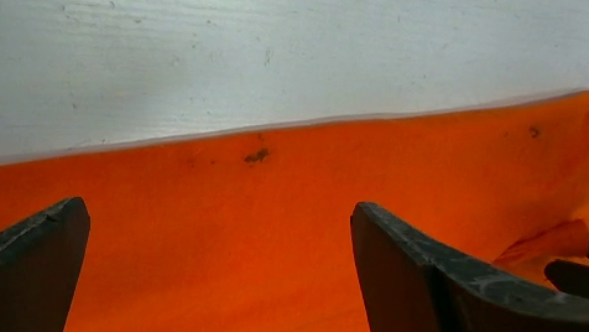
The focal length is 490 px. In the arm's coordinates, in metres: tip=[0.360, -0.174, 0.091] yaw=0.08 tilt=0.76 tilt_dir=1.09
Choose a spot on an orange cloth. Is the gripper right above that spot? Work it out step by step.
Orange cloth: pixel (217, 328)
Going straight down, the gripper lands at: (149, 157)
Gap right in the image: about 0.031 m
Gap up in the image: about -0.095 m
Image right, in the arm's axes = (cos(yaw), sin(yaw)) = (cos(0.08), sin(0.08)) = (0.997, 0.080)
Image up, in the arm's axes = (-sin(yaw), cos(yaw)) = (-0.080, 0.997)
Move = gap right * image right + gap up * image up = 0.031 * (0.997, 0.080) + (-0.095) * (-0.080, 0.997) = (0.039, -0.092) m
Goal = tip + move = (0.360, -0.174) + (0.039, -0.092) = (0.399, -0.266) m
Length of the move = sqrt(0.039^2 + (-0.092)^2) = 0.100 m
Lined up (within 0.02 m)? 0.100 >= 0.02, so no
